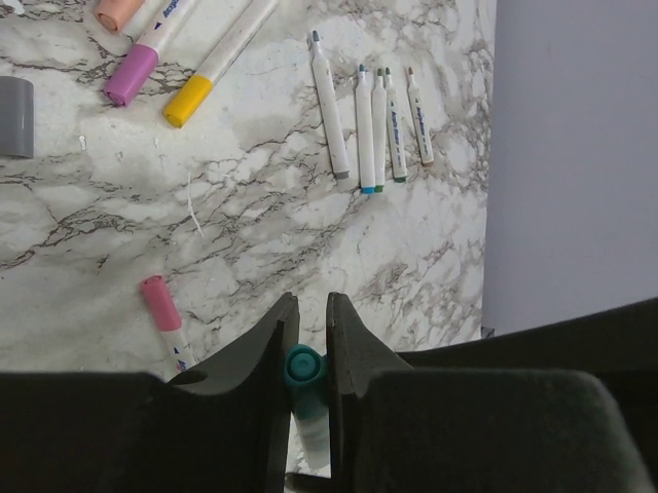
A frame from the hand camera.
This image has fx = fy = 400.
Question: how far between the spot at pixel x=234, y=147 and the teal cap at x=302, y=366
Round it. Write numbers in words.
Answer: Eighteen centimetres.

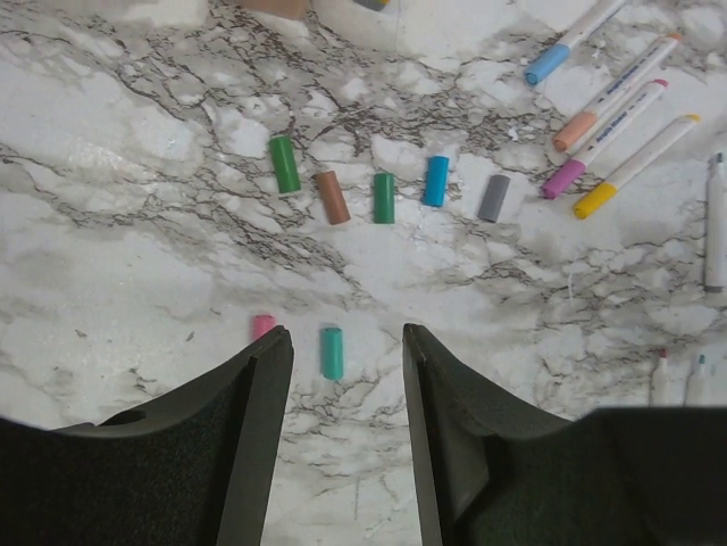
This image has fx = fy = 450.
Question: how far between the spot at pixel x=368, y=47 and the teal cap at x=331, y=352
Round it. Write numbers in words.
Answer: Eighteen centimetres.

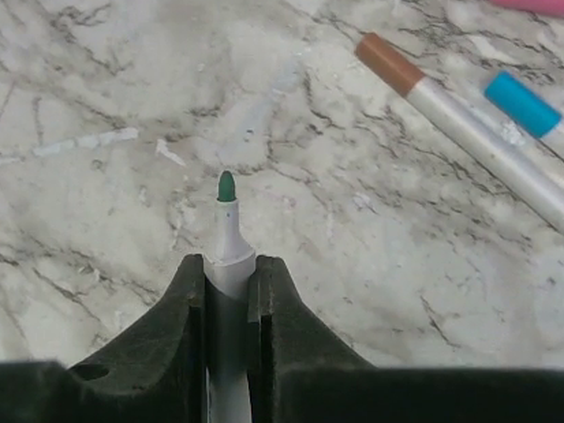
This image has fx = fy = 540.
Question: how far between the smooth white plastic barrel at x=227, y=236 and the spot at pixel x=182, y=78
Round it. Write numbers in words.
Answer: Fourteen centimetres.

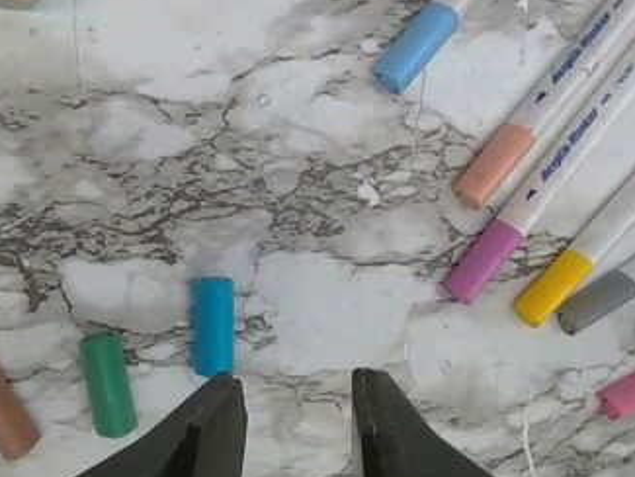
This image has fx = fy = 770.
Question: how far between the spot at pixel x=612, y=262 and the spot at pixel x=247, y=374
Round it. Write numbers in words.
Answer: Fifteen centimetres.

